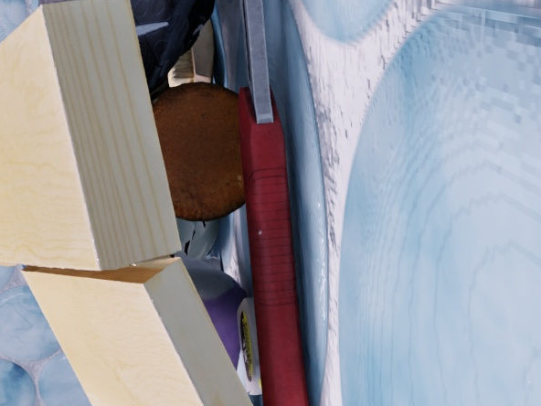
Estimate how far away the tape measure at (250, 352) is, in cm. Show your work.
Endpoints: (242, 299), (251, 395)
Physical span: about 6.4 cm
Span in the image = sqrt((251 - 242)^2 + (395 - 299)^2) = 96 px
Focal length: about 840 px
Distance from the camera = focal length * physical span / span in the image = 840 * 6.4 / 96 = 56.0 cm
